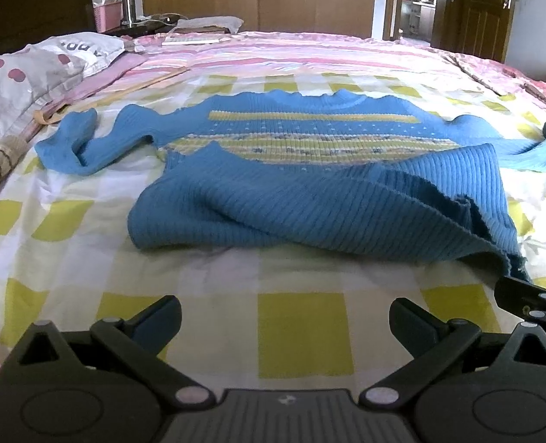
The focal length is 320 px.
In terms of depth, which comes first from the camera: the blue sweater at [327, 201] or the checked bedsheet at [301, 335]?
the checked bedsheet
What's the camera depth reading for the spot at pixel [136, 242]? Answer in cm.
23.1 cm
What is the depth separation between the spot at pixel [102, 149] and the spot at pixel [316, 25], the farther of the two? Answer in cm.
170.1 cm
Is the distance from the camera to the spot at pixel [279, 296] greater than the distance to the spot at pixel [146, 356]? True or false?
true
